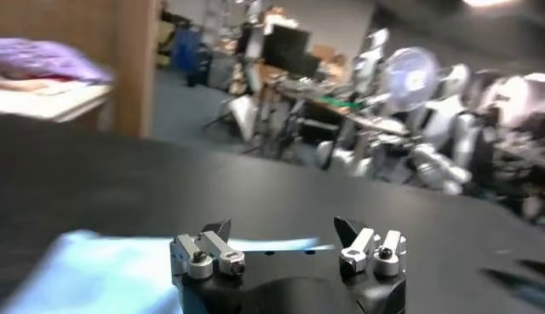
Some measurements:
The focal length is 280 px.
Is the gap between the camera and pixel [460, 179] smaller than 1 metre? no
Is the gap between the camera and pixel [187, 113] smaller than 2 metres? no
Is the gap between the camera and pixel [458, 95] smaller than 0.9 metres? no
